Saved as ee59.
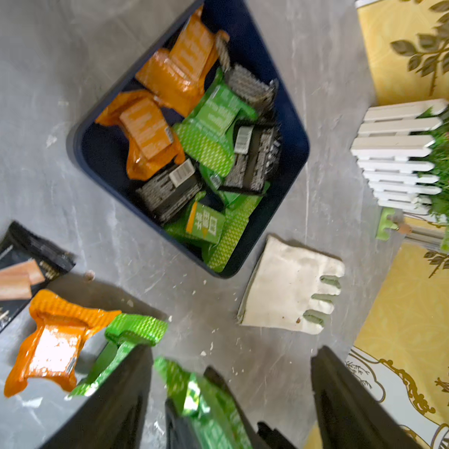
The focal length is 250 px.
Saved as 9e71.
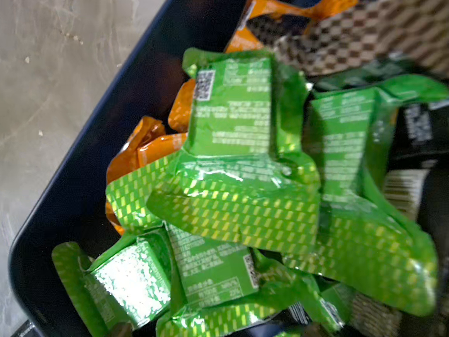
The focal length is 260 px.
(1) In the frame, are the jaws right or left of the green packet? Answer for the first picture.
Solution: right
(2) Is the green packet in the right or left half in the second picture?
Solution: right
